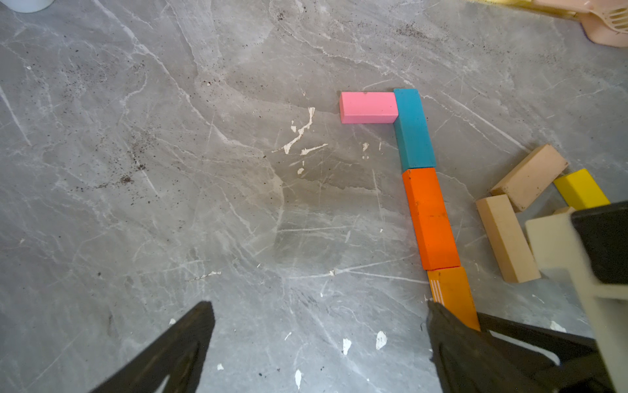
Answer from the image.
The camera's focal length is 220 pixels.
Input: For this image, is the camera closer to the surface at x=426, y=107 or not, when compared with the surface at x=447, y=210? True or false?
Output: false
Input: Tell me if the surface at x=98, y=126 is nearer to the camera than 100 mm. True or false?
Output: false
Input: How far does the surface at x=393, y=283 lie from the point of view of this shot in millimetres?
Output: The surface at x=393, y=283 sits about 197 mm away.
